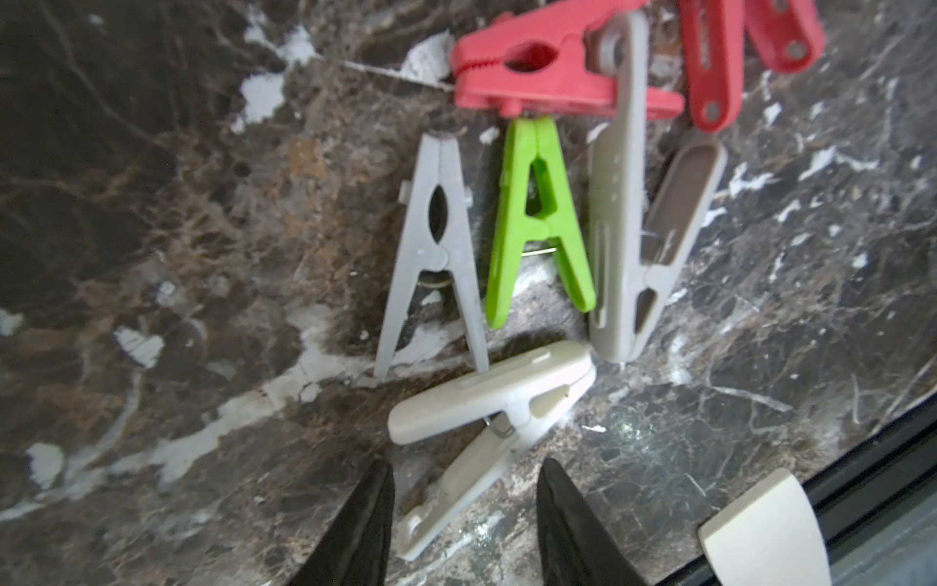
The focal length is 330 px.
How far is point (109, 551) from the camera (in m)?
0.092
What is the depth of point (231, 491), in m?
0.094
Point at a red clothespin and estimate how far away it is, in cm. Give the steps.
Pixel: (782, 23)
Edge pixels: (687, 67), (821, 52)
Span in pixels = sqrt((821 - 687)^2 + (67 - 52)^2) = 135 px
True span ≈ 3.3 cm
Depth = focal length * true span / span in pixels = 330 * 3.3 / 135 = 8.1 cm
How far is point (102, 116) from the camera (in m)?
0.067
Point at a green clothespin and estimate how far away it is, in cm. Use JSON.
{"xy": [532, 145], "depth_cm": 7.7}
